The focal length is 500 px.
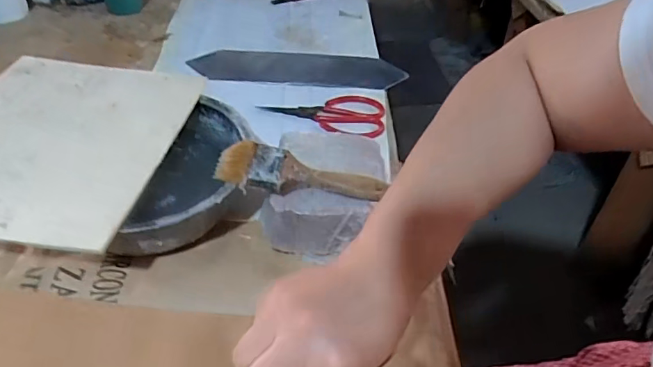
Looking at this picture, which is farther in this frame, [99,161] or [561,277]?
[561,277]

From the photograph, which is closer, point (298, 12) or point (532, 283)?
point (298, 12)

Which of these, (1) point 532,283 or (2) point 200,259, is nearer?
(2) point 200,259

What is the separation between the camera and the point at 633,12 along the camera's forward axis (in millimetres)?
283

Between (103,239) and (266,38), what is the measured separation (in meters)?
0.537

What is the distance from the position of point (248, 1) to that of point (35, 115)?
1.678 feet

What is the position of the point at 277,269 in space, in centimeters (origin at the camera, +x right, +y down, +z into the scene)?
(-4.9, 8.5, 49.4)

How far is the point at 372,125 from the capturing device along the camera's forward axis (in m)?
0.675

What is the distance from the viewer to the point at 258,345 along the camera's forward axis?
0.272m

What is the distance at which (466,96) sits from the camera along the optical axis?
367 mm

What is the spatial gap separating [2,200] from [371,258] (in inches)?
13.41

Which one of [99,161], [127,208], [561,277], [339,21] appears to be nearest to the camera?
[127,208]

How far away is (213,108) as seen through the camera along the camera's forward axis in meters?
0.578

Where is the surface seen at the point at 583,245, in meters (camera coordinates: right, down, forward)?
(0.654, 0.157, 1.268)

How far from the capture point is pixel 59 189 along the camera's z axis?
456 millimetres

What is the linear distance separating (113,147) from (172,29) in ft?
1.453

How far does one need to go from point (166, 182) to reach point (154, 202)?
28mm

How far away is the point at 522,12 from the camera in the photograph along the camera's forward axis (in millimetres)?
1502

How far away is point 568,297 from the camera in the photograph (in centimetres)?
130.3

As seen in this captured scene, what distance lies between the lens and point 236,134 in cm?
54.9

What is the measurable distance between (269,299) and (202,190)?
243mm

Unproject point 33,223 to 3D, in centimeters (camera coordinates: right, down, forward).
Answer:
(-24.6, 3.3, 41.5)

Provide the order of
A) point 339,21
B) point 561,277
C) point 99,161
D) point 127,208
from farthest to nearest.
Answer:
point 561,277 → point 339,21 → point 99,161 → point 127,208
